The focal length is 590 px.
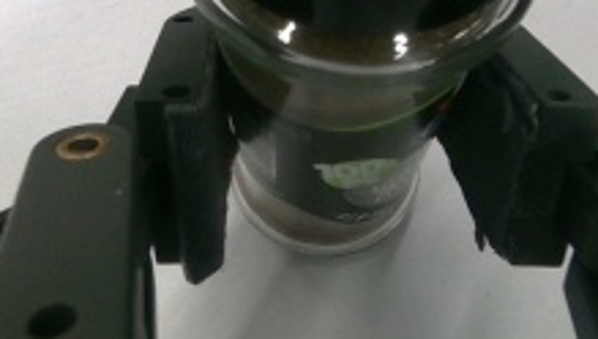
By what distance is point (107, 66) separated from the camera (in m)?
0.15

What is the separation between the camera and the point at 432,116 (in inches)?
3.13

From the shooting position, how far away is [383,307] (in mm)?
126

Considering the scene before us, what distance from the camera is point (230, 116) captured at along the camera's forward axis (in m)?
0.09

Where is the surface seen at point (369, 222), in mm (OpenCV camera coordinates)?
(13, 9, 108)

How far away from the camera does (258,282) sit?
0.13 m

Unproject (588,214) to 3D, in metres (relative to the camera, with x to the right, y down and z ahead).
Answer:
(0.034, 0.005, 0.070)

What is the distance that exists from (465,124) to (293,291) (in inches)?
2.19

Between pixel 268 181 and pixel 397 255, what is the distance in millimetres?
46

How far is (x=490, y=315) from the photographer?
0.412 feet

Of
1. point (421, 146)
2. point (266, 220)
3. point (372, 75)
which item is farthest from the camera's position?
point (266, 220)

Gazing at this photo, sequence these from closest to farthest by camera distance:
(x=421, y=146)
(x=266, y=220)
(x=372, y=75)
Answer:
(x=372, y=75), (x=421, y=146), (x=266, y=220)

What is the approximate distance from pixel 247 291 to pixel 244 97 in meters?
0.06

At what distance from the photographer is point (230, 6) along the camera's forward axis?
0.06 meters

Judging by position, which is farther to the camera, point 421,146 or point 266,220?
point 266,220

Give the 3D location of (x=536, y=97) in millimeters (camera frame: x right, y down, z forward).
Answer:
(30, -9, 74)

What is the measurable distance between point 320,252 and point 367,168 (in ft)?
0.16

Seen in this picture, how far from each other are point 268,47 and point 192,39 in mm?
31

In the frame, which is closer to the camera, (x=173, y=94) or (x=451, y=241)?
(x=173, y=94)

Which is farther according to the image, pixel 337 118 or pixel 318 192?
pixel 318 192

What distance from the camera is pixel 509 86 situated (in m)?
0.08

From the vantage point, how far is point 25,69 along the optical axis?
0.15 m
